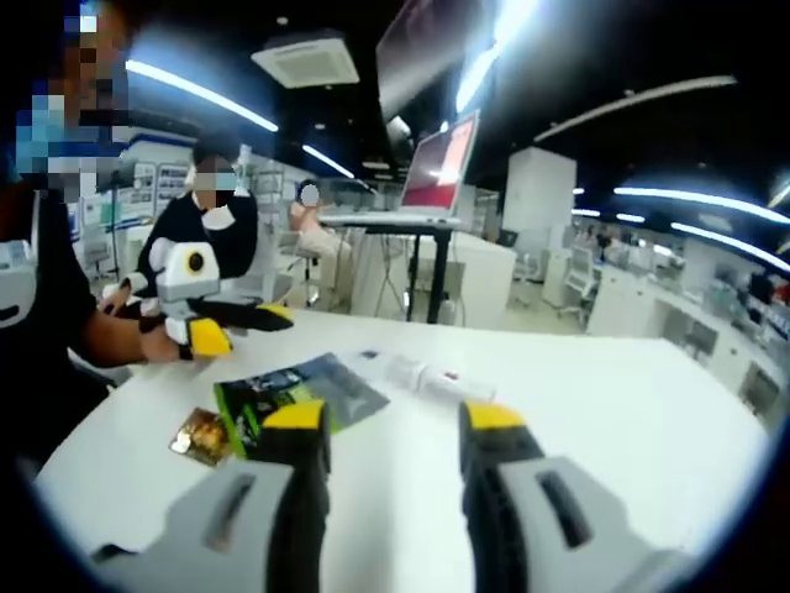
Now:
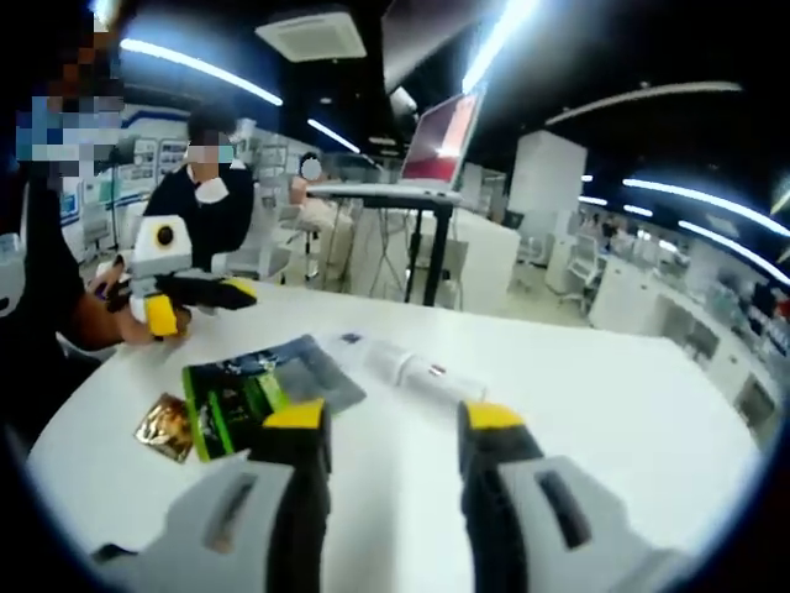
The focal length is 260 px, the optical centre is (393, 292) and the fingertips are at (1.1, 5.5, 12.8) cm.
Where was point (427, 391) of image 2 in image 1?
[443, 395]
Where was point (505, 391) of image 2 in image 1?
[512, 393]
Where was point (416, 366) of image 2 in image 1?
[431, 375]
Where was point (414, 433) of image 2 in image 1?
[430, 434]
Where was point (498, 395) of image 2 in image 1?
[503, 397]
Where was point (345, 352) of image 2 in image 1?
[365, 366]
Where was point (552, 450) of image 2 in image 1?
[553, 450]
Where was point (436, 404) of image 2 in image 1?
[451, 406]
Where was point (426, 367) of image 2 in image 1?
[440, 375]
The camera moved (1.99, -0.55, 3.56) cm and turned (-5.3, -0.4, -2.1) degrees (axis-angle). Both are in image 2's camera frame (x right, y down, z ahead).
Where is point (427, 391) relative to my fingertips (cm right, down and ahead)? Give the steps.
Match in image 1: (443, 395)
Lens distortion: too large to triangulate
Depth ≈ 22.6 cm
Right of the camera ≈ 3.1 cm
Down from the camera ≈ 9.1 cm
From the fingertips = (right, down, depth) - fingertips = (3.1, 9.1, 22.6) - (1.1, 5.5, 12.8) = (2.0, 3.6, 9.8) cm
Between the fingers? no
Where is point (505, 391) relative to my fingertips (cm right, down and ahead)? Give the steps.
Match in image 1: (512, 393)
Lens distortion: too large to triangulate
Depth ≈ 25.3 cm
Right of the camera ≈ 12.3 cm
Down from the camera ≈ 10.9 cm
From the fingertips = (right, down, depth) - fingertips = (12.3, 10.9, 25.3) - (1.1, 5.5, 12.8) = (11.2, 5.4, 12.5) cm
Between the fingers? no
